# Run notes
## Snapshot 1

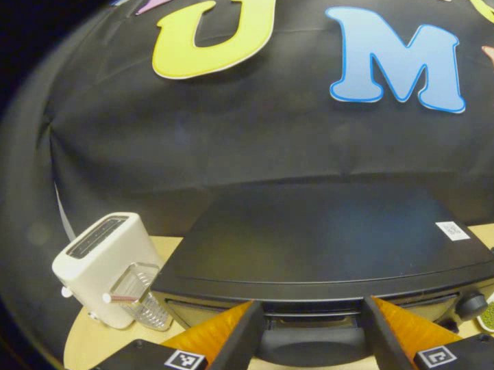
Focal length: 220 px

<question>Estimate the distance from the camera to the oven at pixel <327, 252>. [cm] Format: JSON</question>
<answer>{"result_cm": 17.6}</answer>
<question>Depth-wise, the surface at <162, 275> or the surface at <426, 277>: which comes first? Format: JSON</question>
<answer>{"result": "surface at <426, 277>"}</answer>
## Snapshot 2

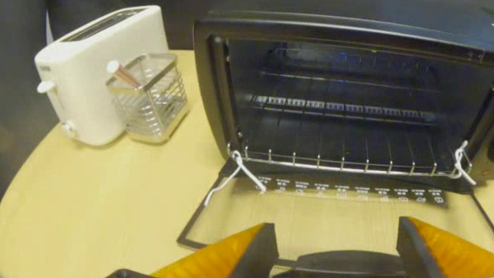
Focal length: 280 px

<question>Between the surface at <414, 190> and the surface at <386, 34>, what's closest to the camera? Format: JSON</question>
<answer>{"result": "surface at <386, 34>"}</answer>
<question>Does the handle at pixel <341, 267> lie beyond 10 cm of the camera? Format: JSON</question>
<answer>{"result": true}</answer>
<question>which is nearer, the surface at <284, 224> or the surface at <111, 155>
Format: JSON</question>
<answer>{"result": "surface at <284, 224>"}</answer>
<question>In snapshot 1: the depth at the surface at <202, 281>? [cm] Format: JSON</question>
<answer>{"result_cm": 16.6}</answer>
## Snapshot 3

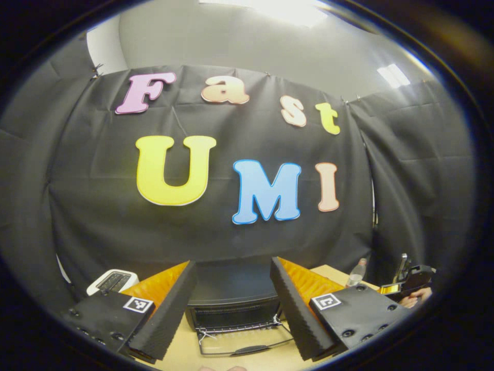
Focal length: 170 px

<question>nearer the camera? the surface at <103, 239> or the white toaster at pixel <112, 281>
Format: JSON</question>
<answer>{"result": "white toaster at pixel <112, 281>"}</answer>
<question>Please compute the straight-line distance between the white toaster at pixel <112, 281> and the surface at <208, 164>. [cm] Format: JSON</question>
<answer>{"result_cm": 64.7}</answer>
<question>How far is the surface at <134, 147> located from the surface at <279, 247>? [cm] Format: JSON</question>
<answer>{"result_cm": 86.6}</answer>
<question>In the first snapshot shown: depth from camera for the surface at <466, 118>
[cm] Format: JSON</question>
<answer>{"result_cm": 30.6}</answer>
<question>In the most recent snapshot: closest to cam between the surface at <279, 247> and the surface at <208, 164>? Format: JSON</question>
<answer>{"result": "surface at <208, 164>"}</answer>
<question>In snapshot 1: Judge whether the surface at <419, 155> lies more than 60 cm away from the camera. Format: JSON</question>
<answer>{"result": false}</answer>
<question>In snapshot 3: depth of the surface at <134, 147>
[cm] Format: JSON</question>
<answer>{"result_cm": 55.8}</answer>
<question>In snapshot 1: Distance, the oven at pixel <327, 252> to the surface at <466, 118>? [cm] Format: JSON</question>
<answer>{"result_cm": 54.0}</answer>
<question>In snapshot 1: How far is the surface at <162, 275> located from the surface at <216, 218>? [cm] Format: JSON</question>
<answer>{"result_cm": 11.3}</answer>
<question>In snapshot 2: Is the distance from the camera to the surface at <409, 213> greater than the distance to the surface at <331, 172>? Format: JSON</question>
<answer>{"result": false}</answer>
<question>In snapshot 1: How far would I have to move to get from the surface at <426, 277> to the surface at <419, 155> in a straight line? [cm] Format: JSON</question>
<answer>{"result_cm": 40.2}</answer>
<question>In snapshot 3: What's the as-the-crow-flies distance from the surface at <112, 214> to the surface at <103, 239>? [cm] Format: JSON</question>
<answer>{"result_cm": 14.6}</answer>
